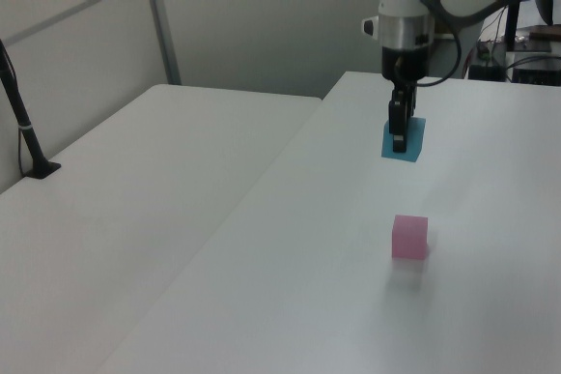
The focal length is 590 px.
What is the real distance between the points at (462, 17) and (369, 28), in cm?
21.7
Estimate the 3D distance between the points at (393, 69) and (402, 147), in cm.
13.7
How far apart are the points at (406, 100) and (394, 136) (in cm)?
6.6
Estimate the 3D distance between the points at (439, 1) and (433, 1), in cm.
1.2
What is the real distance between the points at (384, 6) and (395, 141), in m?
0.22
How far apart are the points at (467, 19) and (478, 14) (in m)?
0.01
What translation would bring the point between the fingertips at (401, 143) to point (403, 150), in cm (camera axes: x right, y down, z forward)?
-0.1, 1.6, -3.0
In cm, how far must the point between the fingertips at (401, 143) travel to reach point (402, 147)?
3.7
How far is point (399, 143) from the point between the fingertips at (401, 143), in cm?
4.4
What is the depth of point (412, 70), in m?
0.94
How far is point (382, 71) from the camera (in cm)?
96.8
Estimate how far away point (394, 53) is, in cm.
93.7
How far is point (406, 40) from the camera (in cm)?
90.6
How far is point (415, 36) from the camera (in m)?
0.90
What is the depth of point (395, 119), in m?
0.96
